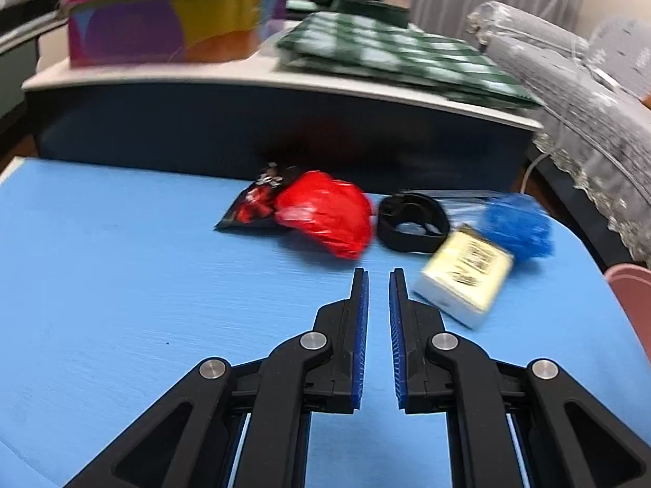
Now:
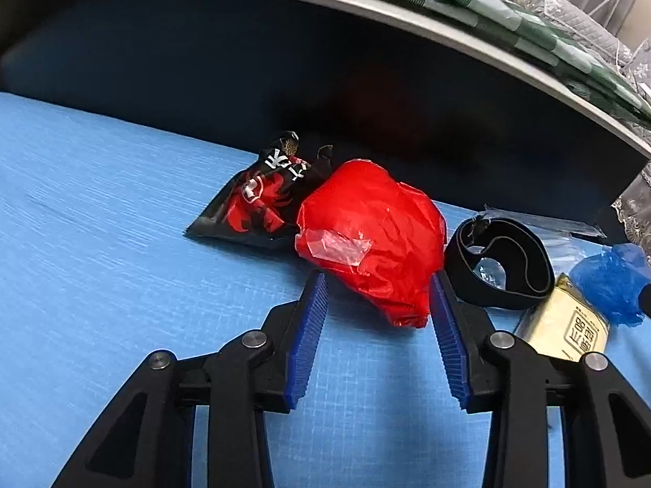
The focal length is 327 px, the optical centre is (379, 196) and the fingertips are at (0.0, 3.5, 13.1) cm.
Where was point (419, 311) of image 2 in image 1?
[350, 246]
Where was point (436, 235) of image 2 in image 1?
[362, 207]
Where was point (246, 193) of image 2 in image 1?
[248, 199]
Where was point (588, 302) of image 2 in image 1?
[486, 238]
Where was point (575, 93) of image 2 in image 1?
[452, 100]
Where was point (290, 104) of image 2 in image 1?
[267, 146]
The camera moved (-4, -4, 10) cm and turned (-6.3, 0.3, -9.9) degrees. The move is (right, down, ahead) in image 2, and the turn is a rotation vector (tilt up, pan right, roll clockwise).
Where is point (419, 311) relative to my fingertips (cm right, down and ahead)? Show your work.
Same point in image 1: (350, 246)
Lens distortion: small
Corrected for the turn = (350, 246) rotated by (6.3, -0.3, 9.9) degrees = (344, 204)
Disparity in y = 204 - 311 = -107 px
Pixels from centre = 204 - 196 = 8 px
Depth = (focal length × move down - pixels from centre × move ahead) / disparity = (327 × (-4) - 8 × 10) / (-107) = (-1308 - 80) / (-107) = -1388 / (-107) = 13.0 cm
Right of the camera ≈ 1.7 cm
Down from the camera ≈ 4.8 cm
From the fingertips = (right, down, depth) - fingertips = (1.7, 4.8, 13.0) - (0.0, 3.5, 13.1) = (1.7, 1.3, -0.1) cm
Would closing now pinch that exact spot? maybe
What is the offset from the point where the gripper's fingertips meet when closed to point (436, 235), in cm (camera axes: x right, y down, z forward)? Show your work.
Same point in image 1: (362, 207)
Lens distortion: small
Corrected for the turn = (362, 207) rotated by (6.3, -0.3, 9.9) degrees = (362, 168)
Disparity in x = 362 - 436 = -74 px
Pixels from centre = 362 - 379 = -17 px
Depth = (focal length × move right - pixels from centre × move ahead) / disparity = (327 × (-4) - (-17) × 10) / (-74) = (-1308 - (-170)) / (-74) = -1138 / (-74) = 15.4 cm
Right of the camera = (x - centre x) × depth / focal length = (436 - 379) × 15.4 / 327 = 2.7 cm
Down from the camera = (y - centre y) × depth / focal length = (235 - 196) × 15.4 / 327 = 1.8 cm
From the fingertips = (right, down, depth) - fingertips = (2.7, 1.8, 15.4) - (0.0, 3.5, 13.1) = (2.7, -1.7, 2.3) cm
Would closing now pinch that exact spot? no
